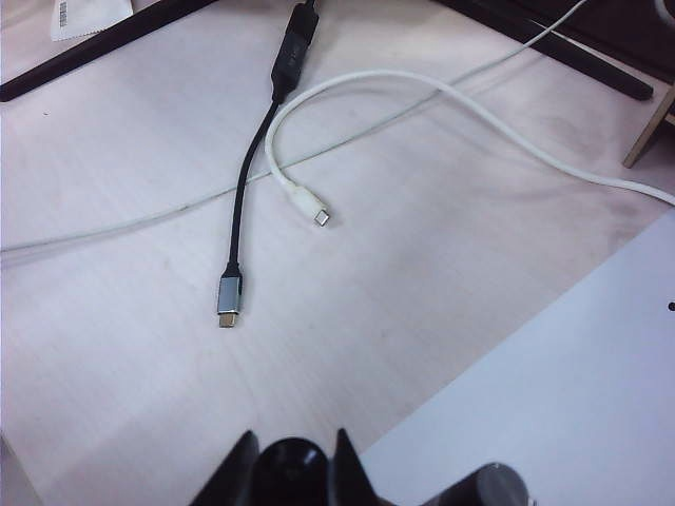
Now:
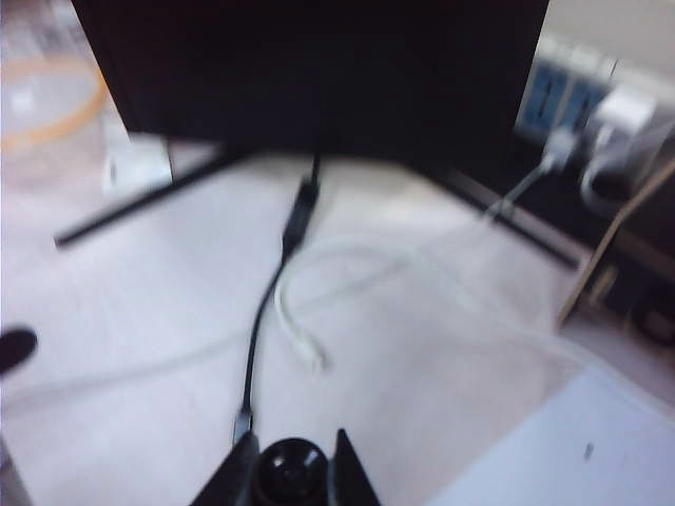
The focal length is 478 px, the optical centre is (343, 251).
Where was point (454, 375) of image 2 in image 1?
[495, 227]
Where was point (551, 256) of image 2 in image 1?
[615, 88]
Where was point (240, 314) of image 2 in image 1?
[224, 167]
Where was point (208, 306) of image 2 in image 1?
[183, 158]
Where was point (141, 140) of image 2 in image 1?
out of view
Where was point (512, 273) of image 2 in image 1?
[566, 109]
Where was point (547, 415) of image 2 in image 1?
[617, 269]
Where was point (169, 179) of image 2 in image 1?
[130, 17]
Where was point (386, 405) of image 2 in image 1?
[410, 263]
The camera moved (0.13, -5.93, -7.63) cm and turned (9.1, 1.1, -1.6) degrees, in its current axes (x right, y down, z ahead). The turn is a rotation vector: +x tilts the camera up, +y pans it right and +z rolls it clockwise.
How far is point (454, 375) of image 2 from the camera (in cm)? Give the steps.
In image 1: (495, 227)
Lens distortion: small
Without the rotation = (495, 227) rotated by (-9.1, -1.1, 1.6) degrees = (485, 307)
Parallax in y = 307 - 375 = -68 px
Pixels from centre = 307 - 251 = 56 px
Depth = (focal length * move down - pixels from centre * move ahead) / parallax = (478 * (-5.93) - 56 * (-7.63)) / (-68) = (-2834.54 - (-427.28)) / (-68) = -2407.26 / (-68) = 35.4 cm
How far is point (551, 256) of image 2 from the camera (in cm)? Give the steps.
In image 1: (615, 88)
Lens distortion: small
Without the rotation = (615, 88) rotated by (-9.1, -1.1, 1.6) degrees = (596, 177)
Parallax in y = 177 - 256 = -79 px
Pixels from centre = 177 - 251 = -74 px
Depth = (focal length * move down - pixels from centre * move ahead) / parallax = (478 * (-5.93) - (-74) * (-7.63)) / (-79) = (-2834.54 - 564.62) / (-79) = -3399.16 / (-79) = 43.0 cm
